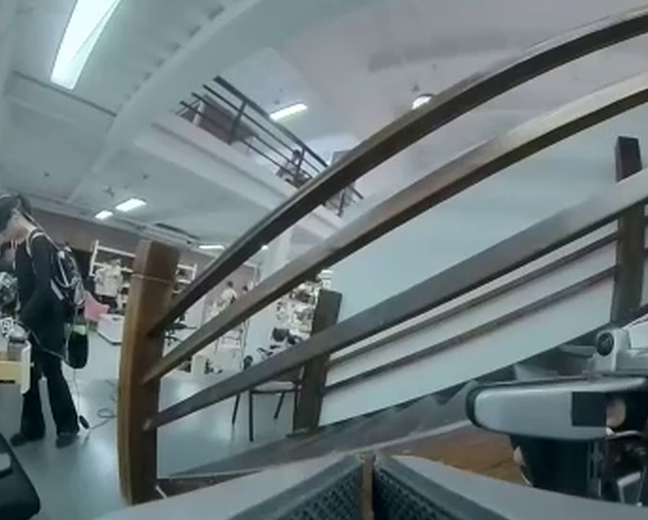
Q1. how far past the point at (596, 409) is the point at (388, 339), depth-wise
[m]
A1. 1.85 m

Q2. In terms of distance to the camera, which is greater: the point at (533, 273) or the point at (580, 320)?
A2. the point at (533, 273)

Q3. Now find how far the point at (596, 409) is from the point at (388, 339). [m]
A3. 1.94 m

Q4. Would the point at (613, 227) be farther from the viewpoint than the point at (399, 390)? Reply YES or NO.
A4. NO

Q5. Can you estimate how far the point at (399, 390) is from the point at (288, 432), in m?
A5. 1.19 m

